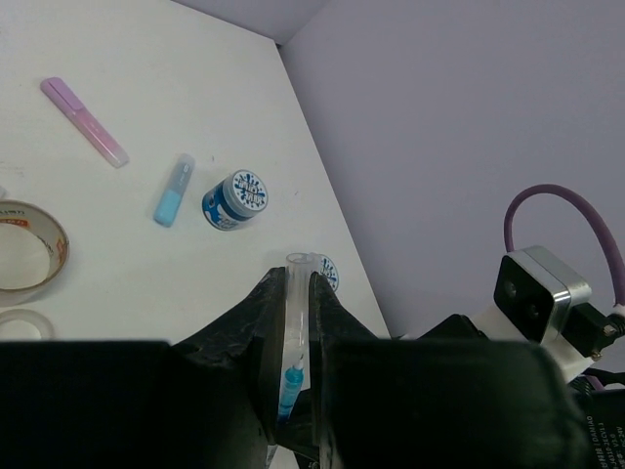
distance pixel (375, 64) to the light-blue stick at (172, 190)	49.0 cm.
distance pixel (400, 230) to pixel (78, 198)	56.4 cm.
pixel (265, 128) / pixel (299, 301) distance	60.6 cm.
